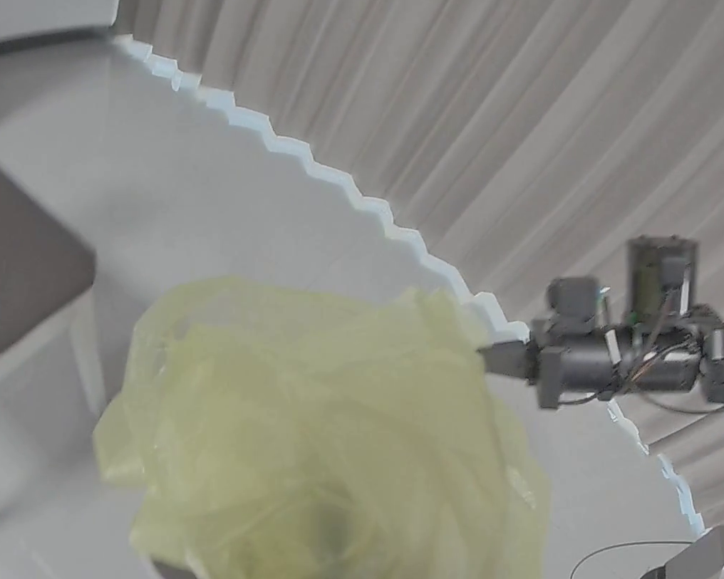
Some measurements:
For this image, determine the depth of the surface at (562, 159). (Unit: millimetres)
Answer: 1121 mm from the camera.
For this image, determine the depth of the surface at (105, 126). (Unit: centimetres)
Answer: The camera is 104 cm from the surface at (105, 126).
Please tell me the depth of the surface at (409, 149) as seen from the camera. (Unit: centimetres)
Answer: 135 cm from the camera.
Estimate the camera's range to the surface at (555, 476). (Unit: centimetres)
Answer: Roughly 110 cm from the viewpoint.
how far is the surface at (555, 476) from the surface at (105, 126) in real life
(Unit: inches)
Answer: Approximately 77 in.
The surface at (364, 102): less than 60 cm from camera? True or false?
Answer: False
